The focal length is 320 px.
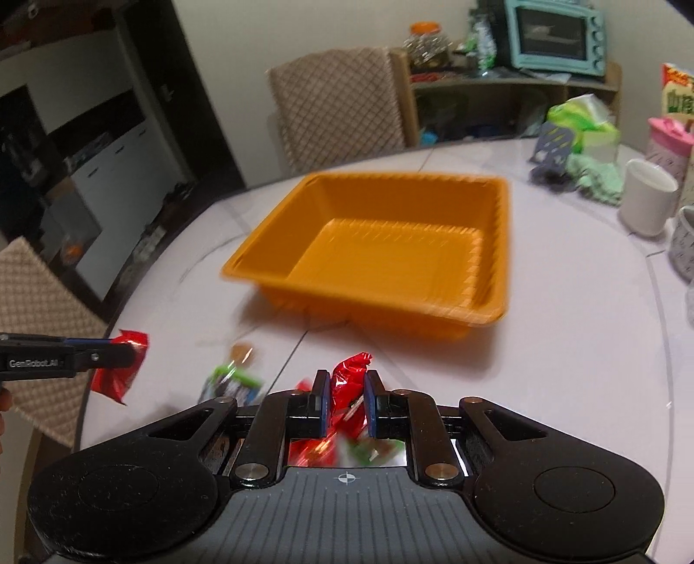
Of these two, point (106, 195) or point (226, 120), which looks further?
point (106, 195)

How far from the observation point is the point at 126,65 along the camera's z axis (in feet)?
6.024

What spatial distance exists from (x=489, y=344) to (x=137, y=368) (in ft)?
0.993

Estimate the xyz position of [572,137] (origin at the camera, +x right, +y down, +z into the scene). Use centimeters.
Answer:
(33.4, -24.1, 35.0)

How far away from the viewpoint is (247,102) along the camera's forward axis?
1.158 metres

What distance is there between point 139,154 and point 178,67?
88.1 cm

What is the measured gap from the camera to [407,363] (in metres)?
0.284

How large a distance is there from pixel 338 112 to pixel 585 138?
855 mm

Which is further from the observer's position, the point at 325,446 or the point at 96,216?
the point at 96,216

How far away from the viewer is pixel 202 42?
0.919 metres

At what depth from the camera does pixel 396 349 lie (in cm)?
29.7

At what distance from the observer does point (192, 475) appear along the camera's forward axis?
0.169ft

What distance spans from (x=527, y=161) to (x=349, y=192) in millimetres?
344

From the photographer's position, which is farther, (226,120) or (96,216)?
(96,216)

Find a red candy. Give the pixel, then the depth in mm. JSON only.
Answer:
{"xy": [349, 380], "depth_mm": 137}

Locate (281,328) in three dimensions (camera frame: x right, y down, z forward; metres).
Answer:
(-0.072, 0.030, 0.347)

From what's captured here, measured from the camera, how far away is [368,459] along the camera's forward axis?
8.64 inches

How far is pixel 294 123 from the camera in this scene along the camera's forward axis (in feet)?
3.393
